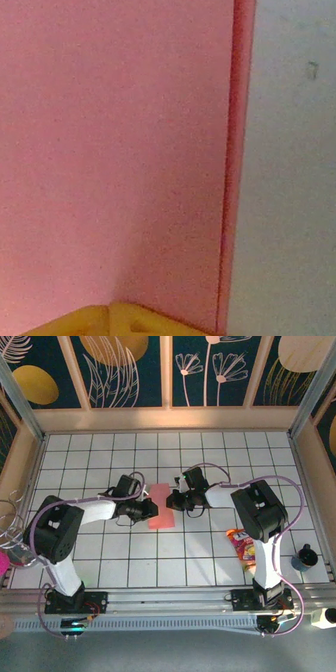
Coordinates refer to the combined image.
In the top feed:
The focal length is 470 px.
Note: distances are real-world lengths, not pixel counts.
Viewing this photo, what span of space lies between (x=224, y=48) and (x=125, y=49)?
17mm

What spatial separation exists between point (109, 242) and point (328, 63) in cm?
4.6

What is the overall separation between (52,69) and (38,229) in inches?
1.27

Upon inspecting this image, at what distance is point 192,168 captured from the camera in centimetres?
6.9

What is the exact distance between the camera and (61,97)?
8.1cm

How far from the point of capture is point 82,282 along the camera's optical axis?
0.088 m

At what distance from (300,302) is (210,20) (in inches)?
1.49

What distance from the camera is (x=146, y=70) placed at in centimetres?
7.0

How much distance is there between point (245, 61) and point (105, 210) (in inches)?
1.39

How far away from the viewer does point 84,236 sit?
0.085 meters

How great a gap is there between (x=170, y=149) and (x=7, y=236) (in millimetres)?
49

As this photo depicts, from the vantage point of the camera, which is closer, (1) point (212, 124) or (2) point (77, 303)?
(1) point (212, 124)

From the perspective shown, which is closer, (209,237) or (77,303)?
(209,237)

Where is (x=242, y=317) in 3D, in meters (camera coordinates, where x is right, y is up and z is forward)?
(0.010, -0.021, 0.068)

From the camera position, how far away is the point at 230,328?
2.76 inches

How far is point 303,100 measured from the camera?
0.057m

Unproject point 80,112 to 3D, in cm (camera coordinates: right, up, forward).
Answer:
(-1.5, 1.0, 8.0)

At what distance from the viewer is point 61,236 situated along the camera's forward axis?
89 mm

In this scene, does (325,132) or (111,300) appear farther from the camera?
(111,300)

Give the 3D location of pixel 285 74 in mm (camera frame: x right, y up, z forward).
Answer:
(14, 11, 58)

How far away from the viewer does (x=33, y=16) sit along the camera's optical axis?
3.21 inches
